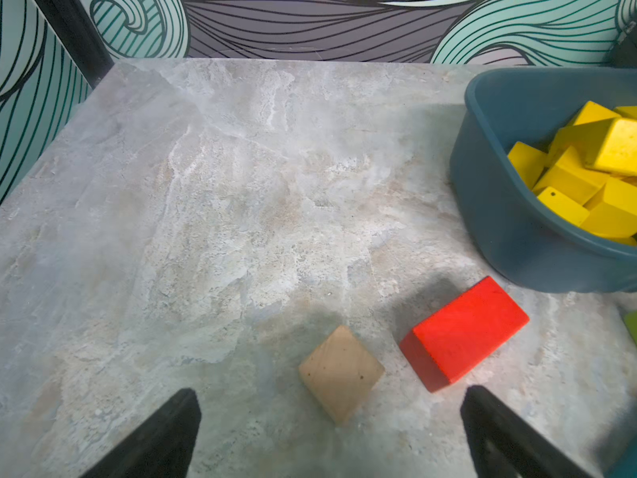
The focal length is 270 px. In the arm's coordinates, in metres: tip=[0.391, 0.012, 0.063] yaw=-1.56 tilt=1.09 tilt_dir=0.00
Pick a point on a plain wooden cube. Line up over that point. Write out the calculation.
Plain wooden cube: pixel (340, 373)
Where the gripper would land: (330, 401)
Offset right in the image ≈ 0.004 m
Offset up in the image ≈ 0.011 m
Image right, in the arm's axes = (cos(yaw), sin(yaw)) = (cos(-1.56), sin(-1.56)) = (0.011, -1.000)
Image up, in the arm's axes = (-sin(yaw), cos(yaw)) = (1.000, 0.011)
Move = offset right · image right + offset up · image up = 0.004 · (0.011, -1.000) + 0.011 · (1.000, 0.011) = (0.011, -0.004) m
New position = tip + move = (0.391, 0.012) + (0.011, -0.004) = (0.402, 0.008) m
Length of the move = √(0.011² + (-0.004)²) = 0.012 m
Lined up to begin with (within 0.02 m)? 0.012 < 0.02, so yes
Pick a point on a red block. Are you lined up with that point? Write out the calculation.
Red block: pixel (464, 331)
Where the gripper would land: (330, 401)
Offset right in the image ≈ 0.064 m
Offset up in the image ≈ 0.028 m
Image right, in the arm's axes = (cos(yaw), sin(yaw)) = (cos(-1.56), sin(-1.56)) = (0.011, -1.000)
Image up, in the arm's axes = (-sin(yaw), cos(yaw)) = (1.000, 0.011)
Move = offset right · image right + offset up · image up = 0.064 · (0.011, -1.000) + 0.028 · (1.000, 0.011) = (0.029, -0.064) m
New position = tip + move = (0.391, 0.012) + (0.029, -0.064) = (0.420, -0.052) m
Length of the move = √(0.029² + (-0.064)²) = 0.070 m
Lined up (within 0.02 m)? 0.070 ≥ 0.02, so no
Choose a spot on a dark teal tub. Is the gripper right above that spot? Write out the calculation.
Dark teal tub: pixel (491, 198)
Where the gripper would land: (330, 401)
Offset right in the image ≈ 0.096 m
Offset up in the image ≈ 0.099 m
Image right, in the arm's axes = (cos(yaw), sin(yaw)) = (cos(-1.56), sin(-1.56)) = (0.011, -1.000)
Image up, in the arm's axes = (-sin(yaw), cos(yaw)) = (1.000, 0.011)
Move = offset right · image right + offset up · image up = 0.096 · (0.011, -1.000) + 0.099 · (1.000, 0.011) = (0.100, -0.095) m
New position = tip + move = (0.391, 0.012) + (0.100, -0.095) = (0.491, -0.083) m
Length of the move = √(0.100² + (-0.095)²) = 0.138 m
Lined up (within 0.02 m)? 0.138 ≥ 0.02, so no
